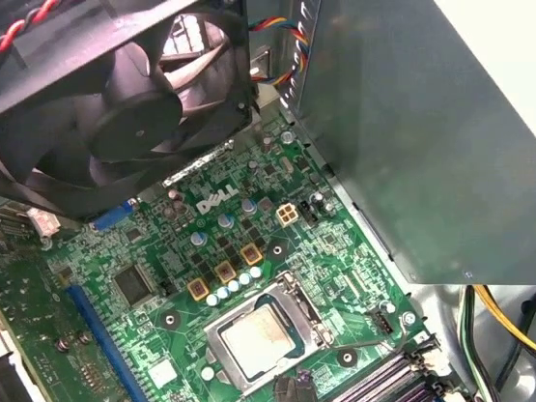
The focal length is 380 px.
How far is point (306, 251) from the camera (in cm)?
23.1
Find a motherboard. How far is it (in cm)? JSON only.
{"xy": [158, 319], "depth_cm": 22.4}
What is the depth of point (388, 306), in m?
0.226
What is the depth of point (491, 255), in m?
0.141
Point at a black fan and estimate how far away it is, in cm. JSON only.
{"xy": [115, 126], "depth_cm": 12.6}
